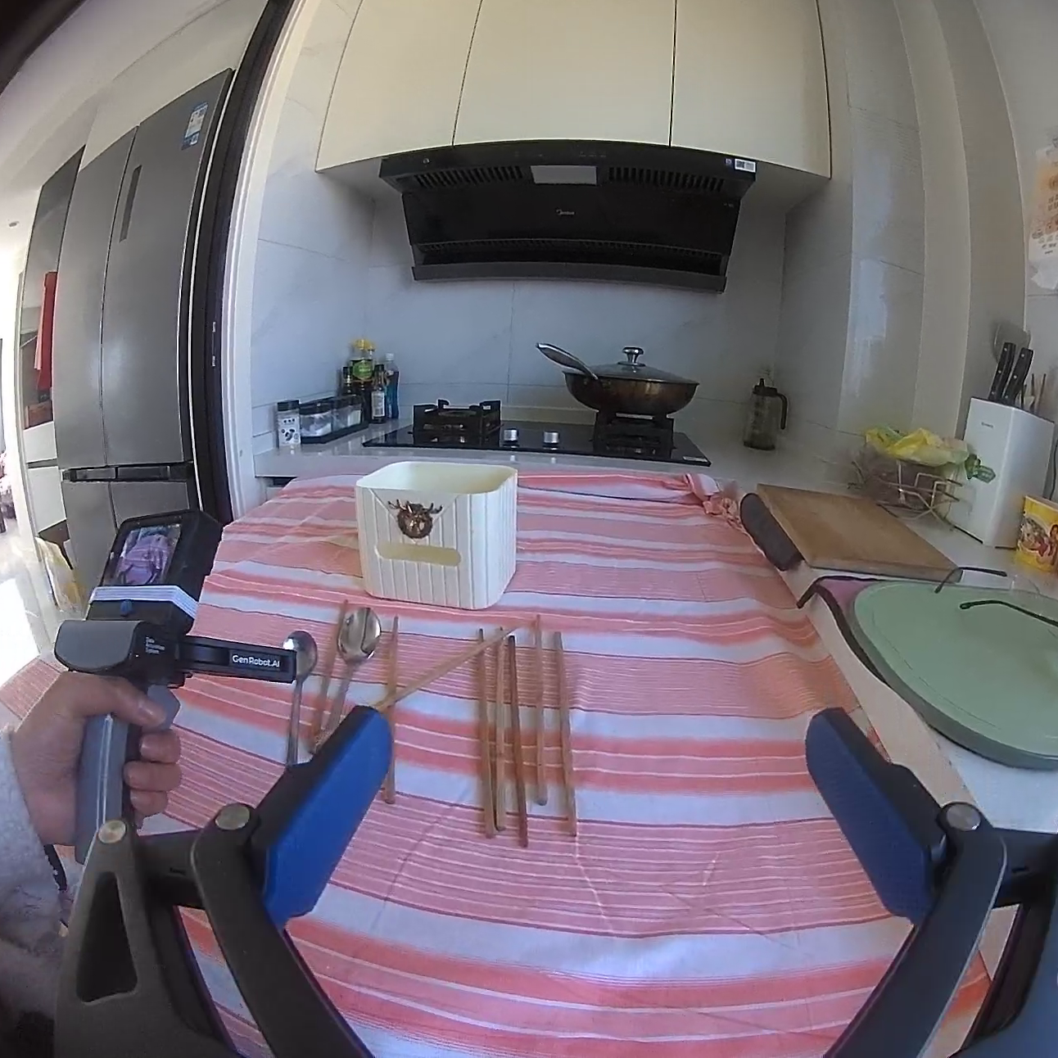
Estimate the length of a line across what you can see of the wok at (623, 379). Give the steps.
Physical size ≈ 30.2 cm
Opposite edges: (564, 375), (697, 386)
Size in the image = √((697 - 564)² + (386 - 375)²) = 133 px
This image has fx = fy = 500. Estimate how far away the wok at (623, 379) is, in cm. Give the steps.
Depth = focal length × physical size / size in the image = 500 × 30.2 / 133 = 113.5 cm
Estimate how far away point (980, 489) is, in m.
0.69
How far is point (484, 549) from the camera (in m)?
0.49
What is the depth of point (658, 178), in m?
0.94
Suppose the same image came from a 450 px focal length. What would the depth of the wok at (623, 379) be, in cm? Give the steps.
Depth = focal length × physical size / size in the image = 450 × 30.2 / 133 = 102.2 cm
